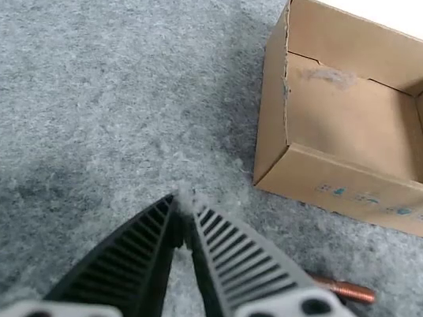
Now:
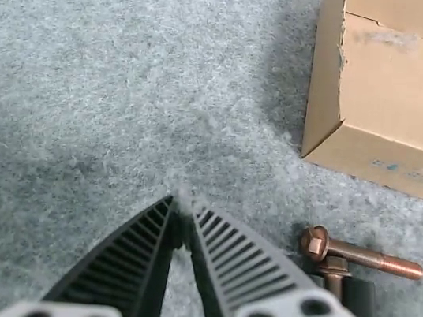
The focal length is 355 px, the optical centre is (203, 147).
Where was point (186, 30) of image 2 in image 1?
[141, 59]
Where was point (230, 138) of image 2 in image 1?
[182, 163]
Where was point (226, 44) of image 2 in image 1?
[180, 75]
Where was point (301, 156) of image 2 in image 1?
[252, 183]
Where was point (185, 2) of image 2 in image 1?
[140, 34]
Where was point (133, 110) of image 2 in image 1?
[82, 134]
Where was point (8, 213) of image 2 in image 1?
out of view
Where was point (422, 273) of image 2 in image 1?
[372, 297]
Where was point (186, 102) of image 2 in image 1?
[138, 128]
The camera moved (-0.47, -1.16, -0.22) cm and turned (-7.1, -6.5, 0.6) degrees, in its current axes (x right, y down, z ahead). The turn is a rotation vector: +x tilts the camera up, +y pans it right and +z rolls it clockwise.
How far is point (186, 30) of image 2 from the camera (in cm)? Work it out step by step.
In image 1: (141, 59)
Lens distortion: small
Corrected for the turn = (141, 59) rotated by (7.1, 6.5, -0.6) degrees = (179, 13)
Shift in y = 13 - 30 = -17 px
Pixels from centre = 13 - 147 = -134 px
Depth = (focal length * move down - pixels from centre * move ahead) / shift = (355 * (-1.16) - (-134) * (-0.22)) / (-17) = (-411.8 - 29.48) / (-17) = -441.28 / (-17) = 26.0 cm
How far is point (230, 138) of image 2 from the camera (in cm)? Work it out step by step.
In image 1: (182, 163)
Lens distortion: small
Corrected for the turn = (182, 163) rotated by (7.1, 6.5, -0.6) degrees = (222, 119)
Shift in y = 119 - 138 = -19 px
Pixels from centre = 119 - 147 = -28 px
Depth = (focal length * move down - pixels from centre * move ahead) / shift = (355 * (-1.16) - (-28) * (-0.22)) / (-19) = (-411.8 - 6.16) / (-19) = -417.96 / (-19) = 22.0 cm
